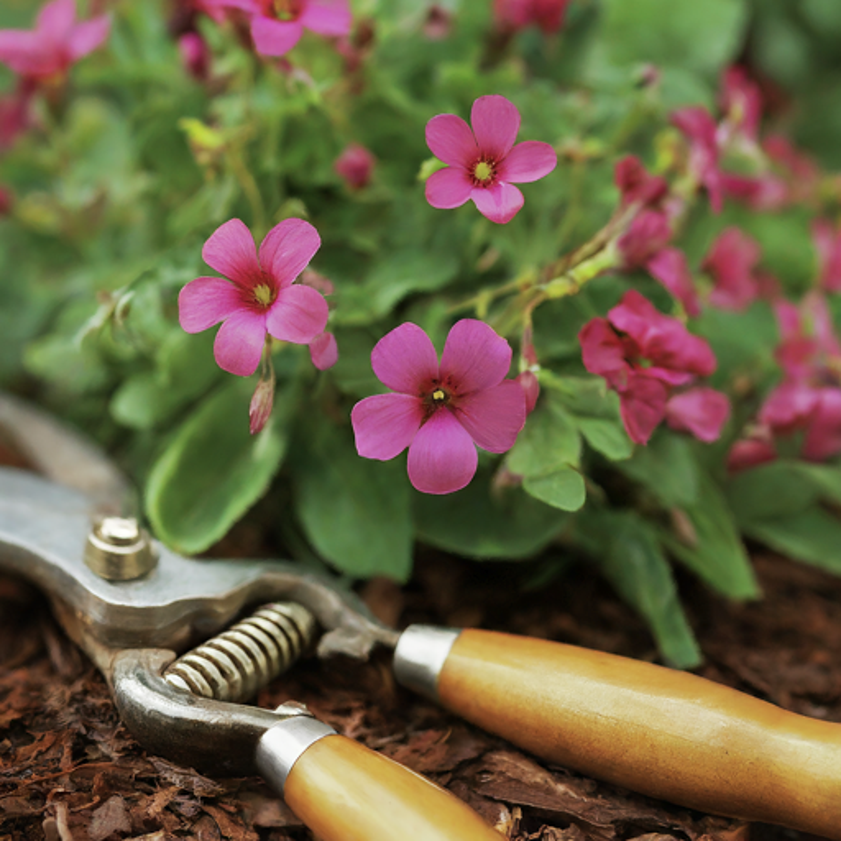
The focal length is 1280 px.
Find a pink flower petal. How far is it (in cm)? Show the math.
Pixel: (442, 455)
Edges: (437, 493), (447, 411)
Size in pixels = √((447 - 437)² + (493 - 411)²) = 83 px
True size ≈ 1.6 cm
Depth = focal length × true size / size in pixels = 1280 × 1.6 / 83 = 24.7 cm
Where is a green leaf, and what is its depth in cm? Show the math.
Pixel: (215, 468)
Edges: (165, 542), (286, 386)
Size in pixels = √((286 - 165)² + (542 - 386)²) = 197 px
True size ≈ 4.8 cm
Depth = focal length × true size / size in pixels = 1280 × 4.8 / 197 = 31.2 cm
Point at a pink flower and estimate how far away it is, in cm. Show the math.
Pixel: (441, 404)
Edges: (376, 459), (506, 344)
Size in pixels = √((506 - 376)² + (459 - 344)²) = 174 px
True size ≈ 3.4 cm
Depth = focal length × true size / size in pixels = 1280 × 3.4 / 174 = 25.0 cm
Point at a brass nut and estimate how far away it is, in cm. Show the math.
Pixel: (120, 549)
Edges: (87, 536), (156, 564)
Size in pixels = √((156 - 87)² + (564 - 536)²) = 74 px
True size ≈ 1.6 cm
Depth = focal length × true size / size in pixels = 1280 × 1.6 / 74 = 27.7 cm
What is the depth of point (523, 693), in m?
0.260
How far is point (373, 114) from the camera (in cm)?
33.2
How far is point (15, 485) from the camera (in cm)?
31.0
